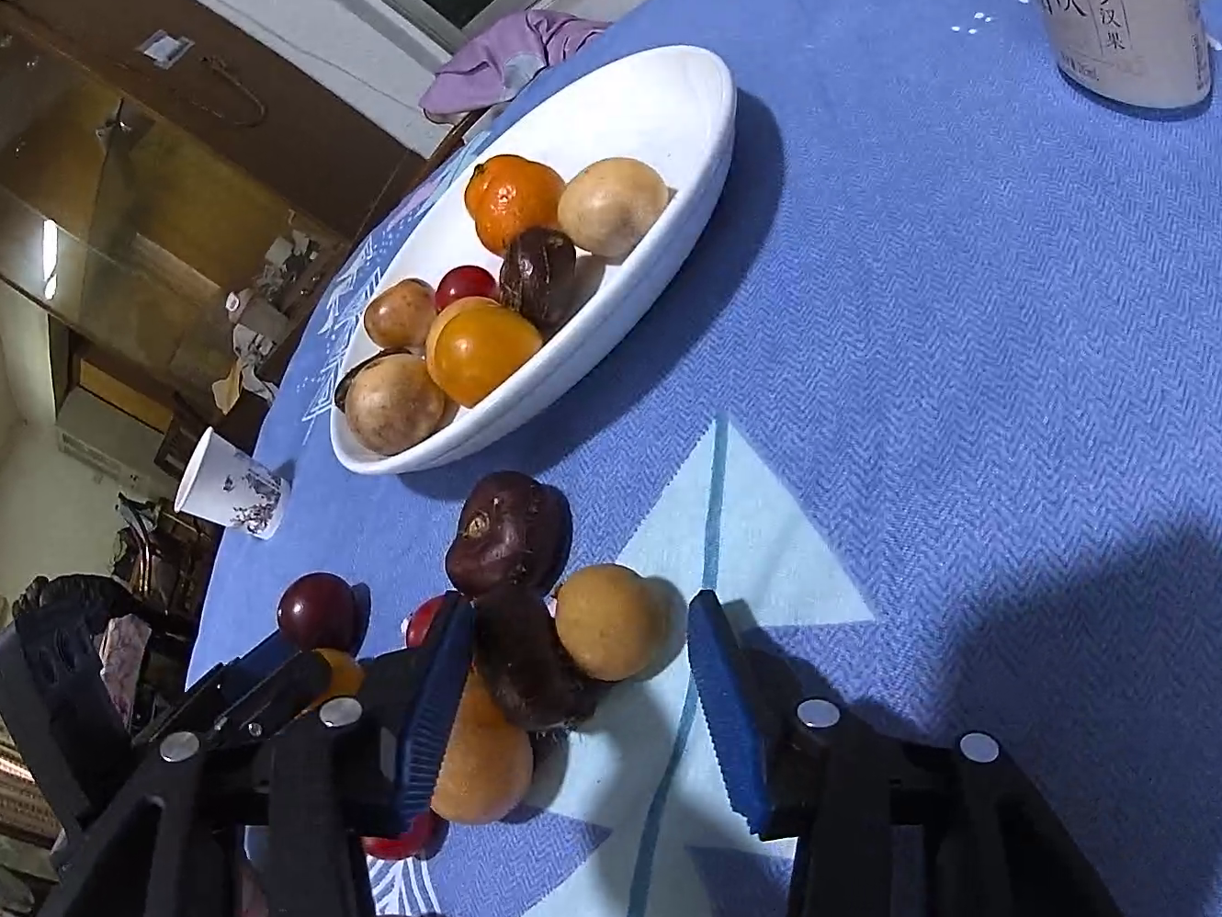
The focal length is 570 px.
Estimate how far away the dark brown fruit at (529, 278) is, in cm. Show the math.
Actual span ≈ 2.8 cm
Endpoints: (499, 274), (575, 285)
Apparent span = sqrt((575 - 499)^2 + (285 - 274)^2) = 77 px
Distance = focal length * actual span / apparent span = 570 * 2.8 / 77 = 20.7 cm
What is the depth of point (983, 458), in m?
0.10
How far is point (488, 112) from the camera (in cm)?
98.8
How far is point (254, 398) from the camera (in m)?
1.43
